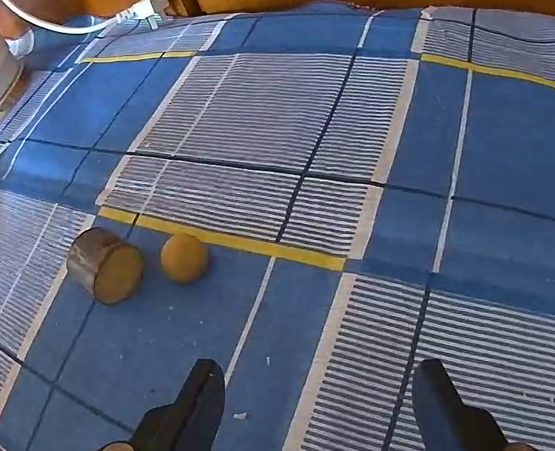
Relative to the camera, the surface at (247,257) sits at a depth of 22.1 centimeters.
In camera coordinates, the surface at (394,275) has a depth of 19.3 centimeters.
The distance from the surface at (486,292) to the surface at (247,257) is 11.7 centimeters.
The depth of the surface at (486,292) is 17.6 centimeters.
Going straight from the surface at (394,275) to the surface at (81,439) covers 17.6 centimeters.
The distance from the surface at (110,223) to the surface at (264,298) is 11.9 centimeters.
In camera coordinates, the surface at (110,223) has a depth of 26.2 centimeters.
